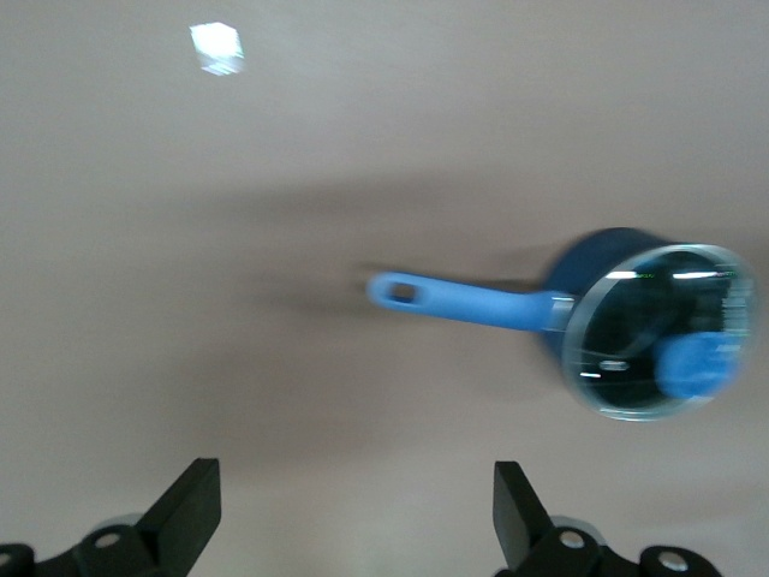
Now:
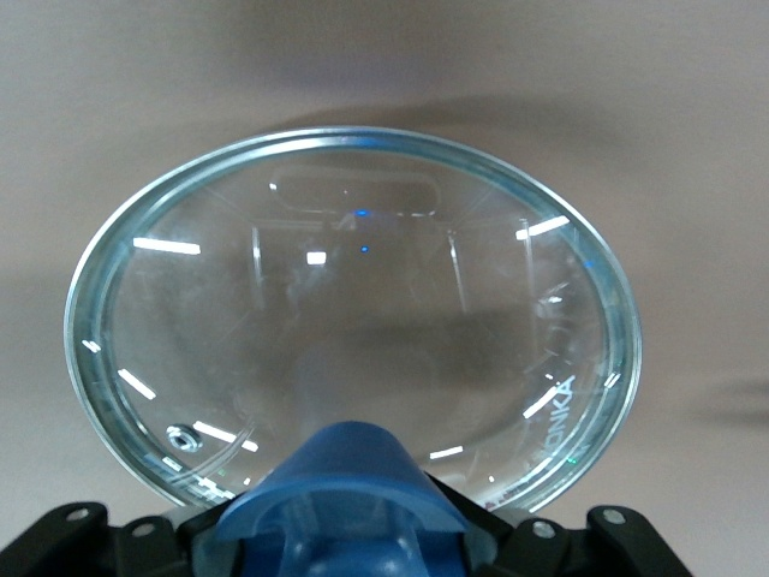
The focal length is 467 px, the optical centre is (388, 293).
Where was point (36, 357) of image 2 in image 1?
[26, 258]
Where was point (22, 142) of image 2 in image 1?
[47, 146]
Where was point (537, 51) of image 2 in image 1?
[243, 115]
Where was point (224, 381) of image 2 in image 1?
[125, 268]
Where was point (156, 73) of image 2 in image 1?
[106, 120]
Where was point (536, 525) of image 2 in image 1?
on the gripper
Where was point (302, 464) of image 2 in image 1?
on the gripper
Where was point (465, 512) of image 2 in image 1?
on the gripper
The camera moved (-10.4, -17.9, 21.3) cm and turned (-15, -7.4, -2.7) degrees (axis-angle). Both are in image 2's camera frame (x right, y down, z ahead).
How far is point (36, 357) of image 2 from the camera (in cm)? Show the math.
Same point in image 1: (26, 258)
Lens distortion: small
Without the rotation = (26, 258) rotated by (15, 7.4, 2.7) degrees = (102, 123)
Disparity in y = 123 - 357 = -234 px
Pixels from centre = 123 - 293 = -170 px
Depth = (focal length * move down - pixels from centre * move ahead) / disparity = (467 * (-17.9) - (-170) * 21.3) / (-234) = (-8359.3 - (-3621)) / (-234) = -4738.3 / (-234) = 20.2 cm
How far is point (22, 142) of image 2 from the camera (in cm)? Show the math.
Same point in image 1: (47, 146)
Lens distortion: small
Without the rotation = (47, 146) rotated by (15, 7.4, 2.7) degrees = (107, 0)
Disparity in y = 0 - 142 = -142 px
Pixels from centre = 0 - 293 = -293 px
Depth = (focal length * move down - pixels from centre * move ahead) / disparity = (467 * (-17.9) - (-293) * 21.3) / (-142) = (-8359.3 - (-6240.9)) / (-142) = -2118.4 / (-142) = 14.9 cm
